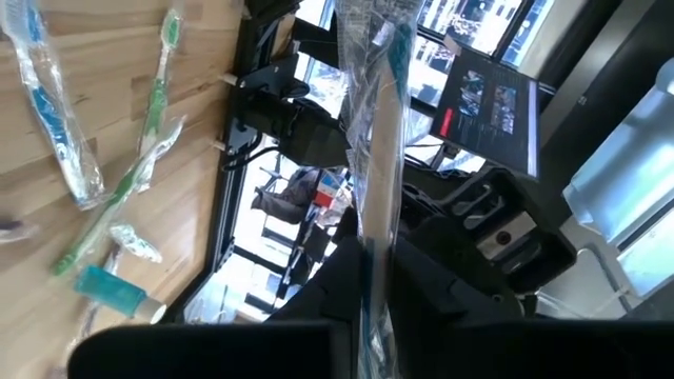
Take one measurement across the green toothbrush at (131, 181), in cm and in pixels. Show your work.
Real span ≈ 19.1 cm
Opposite edges: (60, 275), (182, 116)
Apparent span = √((182 - 60)² + (275 - 116)²) = 200 px
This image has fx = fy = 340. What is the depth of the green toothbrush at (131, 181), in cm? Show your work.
Distance from the camera = focal length × real span / apparent span = 340 × 19.1 / 200 = 32.5 cm
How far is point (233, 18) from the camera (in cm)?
40.1
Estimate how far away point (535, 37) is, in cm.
279.3
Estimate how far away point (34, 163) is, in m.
0.244
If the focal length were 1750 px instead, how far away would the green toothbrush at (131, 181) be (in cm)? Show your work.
Distance from the camera = focal length × real span / apparent span = 1750 × 19.1 / 200 = 167.1 cm
